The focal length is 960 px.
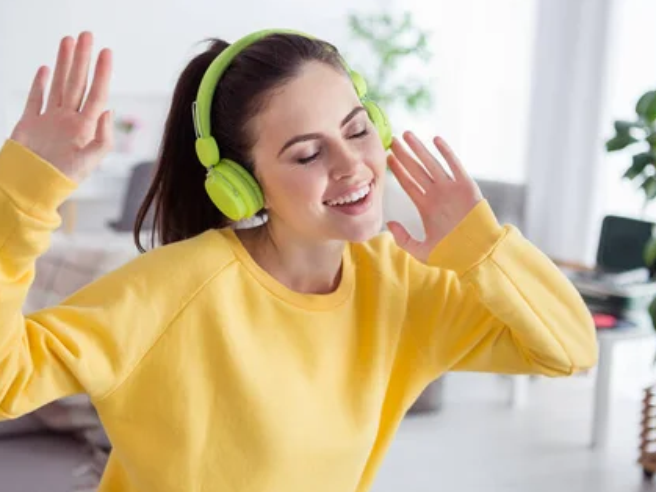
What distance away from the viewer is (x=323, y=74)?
3.73 ft

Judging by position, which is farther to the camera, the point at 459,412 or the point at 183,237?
the point at 459,412

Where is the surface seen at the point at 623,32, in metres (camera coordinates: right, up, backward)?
(1.28, 0.92, -4.14)

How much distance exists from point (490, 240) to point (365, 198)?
0.52 ft

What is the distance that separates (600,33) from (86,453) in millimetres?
3063

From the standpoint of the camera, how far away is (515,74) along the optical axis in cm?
496

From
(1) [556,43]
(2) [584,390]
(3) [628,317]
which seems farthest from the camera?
(1) [556,43]

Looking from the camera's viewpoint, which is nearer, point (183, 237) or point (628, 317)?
point (183, 237)

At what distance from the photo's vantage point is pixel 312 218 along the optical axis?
1.10 m

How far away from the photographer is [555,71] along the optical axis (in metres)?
4.54

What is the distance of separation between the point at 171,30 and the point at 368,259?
16.3 feet

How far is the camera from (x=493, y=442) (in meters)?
3.22

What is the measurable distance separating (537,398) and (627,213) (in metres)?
1.00

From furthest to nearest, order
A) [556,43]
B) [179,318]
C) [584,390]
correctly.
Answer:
[556,43] > [584,390] > [179,318]

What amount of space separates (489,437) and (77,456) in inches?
62.1

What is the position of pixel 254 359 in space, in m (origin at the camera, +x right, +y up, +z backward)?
(-0.08, -0.13, -1.09)

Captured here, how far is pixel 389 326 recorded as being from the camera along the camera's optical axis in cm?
122

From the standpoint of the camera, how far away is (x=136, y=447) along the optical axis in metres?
1.07

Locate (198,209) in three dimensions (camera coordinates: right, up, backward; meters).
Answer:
(-0.17, 0.05, -1.26)

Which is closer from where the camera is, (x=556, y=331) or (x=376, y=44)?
(x=556, y=331)

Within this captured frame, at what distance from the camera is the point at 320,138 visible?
1103 mm

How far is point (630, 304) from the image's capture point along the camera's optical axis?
325 cm

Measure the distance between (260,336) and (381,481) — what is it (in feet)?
6.04
